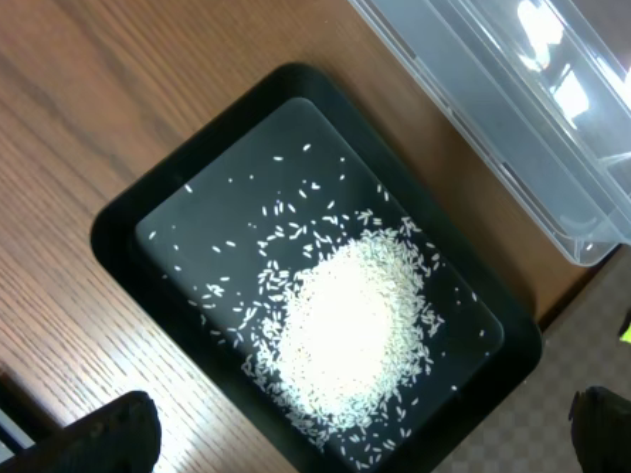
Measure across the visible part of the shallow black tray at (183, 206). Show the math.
Actual span: about 28.8 cm
Edge pixels: (186, 141), (465, 435)
Span in the image = sqrt((465 - 186)^2 + (435 - 141)^2) = 405 px
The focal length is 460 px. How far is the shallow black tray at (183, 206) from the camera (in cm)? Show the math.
Distance = focal length * actual span / span in the image = 460 * 28.8 / 405 = 32.7 cm
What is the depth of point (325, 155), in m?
0.340
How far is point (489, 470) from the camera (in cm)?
35.6
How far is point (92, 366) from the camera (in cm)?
31.6
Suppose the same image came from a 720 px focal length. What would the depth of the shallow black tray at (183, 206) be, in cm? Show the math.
Distance = focal length * actual span / span in the image = 720 * 28.8 / 405 = 51.2 cm
